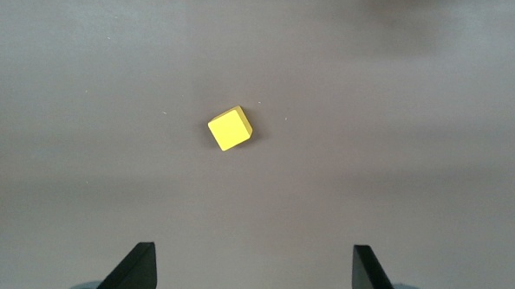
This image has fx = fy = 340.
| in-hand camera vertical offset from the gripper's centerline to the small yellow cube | 1.0 inches up |
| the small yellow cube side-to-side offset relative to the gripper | 2.4 inches left |
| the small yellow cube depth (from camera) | 19.8 inches |
